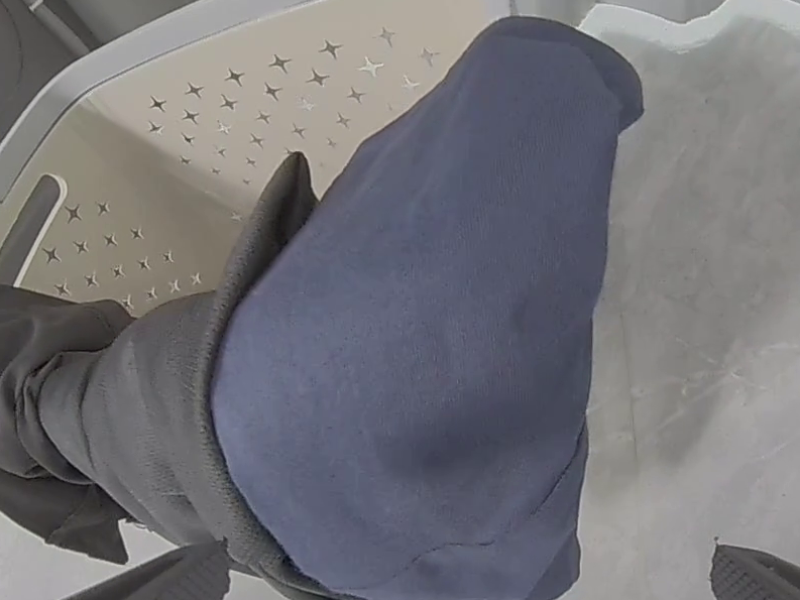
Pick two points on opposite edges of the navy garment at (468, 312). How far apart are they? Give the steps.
Real size ≈ 8.1 cm
Edge pixels: (255, 283), (590, 329)
Size in the image = sqrt((590 - 255)^2 + (329 - 283)^2) = 338 px
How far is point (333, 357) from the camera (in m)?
0.110
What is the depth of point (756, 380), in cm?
41.6
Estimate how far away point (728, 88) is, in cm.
59.7
